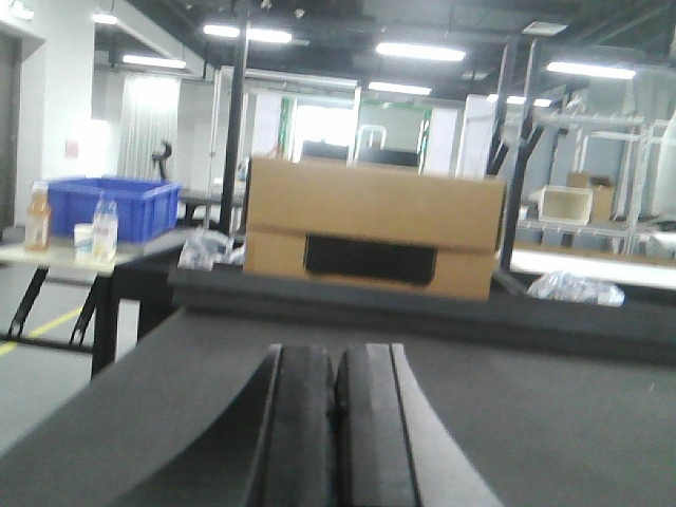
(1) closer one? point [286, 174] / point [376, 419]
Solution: point [376, 419]
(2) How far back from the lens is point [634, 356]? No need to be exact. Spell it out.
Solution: ninety-three centimetres
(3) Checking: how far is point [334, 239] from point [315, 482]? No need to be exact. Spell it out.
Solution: eighty-eight centimetres
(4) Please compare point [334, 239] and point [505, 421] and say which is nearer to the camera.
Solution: point [505, 421]
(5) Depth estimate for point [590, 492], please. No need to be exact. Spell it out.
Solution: fifty-two centimetres
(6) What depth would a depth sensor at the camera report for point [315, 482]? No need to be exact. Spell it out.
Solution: seven centimetres
